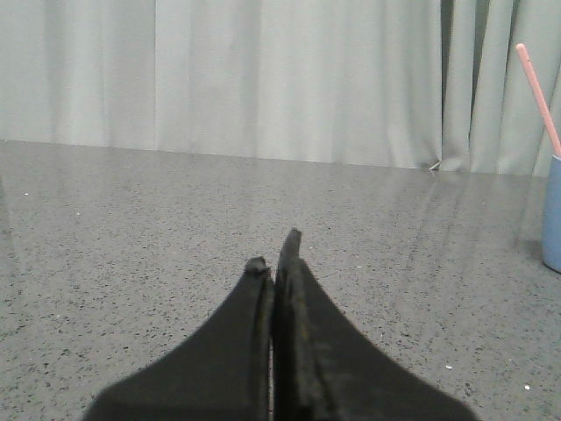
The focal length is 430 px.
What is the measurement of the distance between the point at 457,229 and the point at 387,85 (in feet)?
1.126

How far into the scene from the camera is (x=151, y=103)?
2.507 ft

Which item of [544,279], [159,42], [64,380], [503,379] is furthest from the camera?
[159,42]

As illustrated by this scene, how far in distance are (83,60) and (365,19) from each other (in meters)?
0.484

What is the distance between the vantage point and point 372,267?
1.279 feet

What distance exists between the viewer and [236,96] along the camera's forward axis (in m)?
0.761

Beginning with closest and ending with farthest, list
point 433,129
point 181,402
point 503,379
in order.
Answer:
point 181,402 < point 503,379 < point 433,129

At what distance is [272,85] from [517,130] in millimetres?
453

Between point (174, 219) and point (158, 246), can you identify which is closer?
point (158, 246)

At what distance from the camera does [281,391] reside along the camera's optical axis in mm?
83

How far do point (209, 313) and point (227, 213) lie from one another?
0.686 feet

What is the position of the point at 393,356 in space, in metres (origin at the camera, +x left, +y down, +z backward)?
(-0.070, 0.104, -0.272)

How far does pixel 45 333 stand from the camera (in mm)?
268

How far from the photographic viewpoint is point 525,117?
781 mm

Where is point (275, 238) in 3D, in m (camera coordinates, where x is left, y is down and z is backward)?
(0.006, 0.048, -0.441)

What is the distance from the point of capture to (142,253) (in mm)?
386

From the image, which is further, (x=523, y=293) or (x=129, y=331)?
(x=523, y=293)

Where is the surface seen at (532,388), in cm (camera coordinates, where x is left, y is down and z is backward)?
(-14.7, 11.5, -25.3)

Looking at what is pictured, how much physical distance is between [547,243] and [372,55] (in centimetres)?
44.3

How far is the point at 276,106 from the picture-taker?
77.2cm

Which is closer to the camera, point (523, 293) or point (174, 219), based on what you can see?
point (523, 293)

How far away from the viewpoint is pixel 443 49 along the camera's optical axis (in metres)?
0.739

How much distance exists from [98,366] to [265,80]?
594 mm
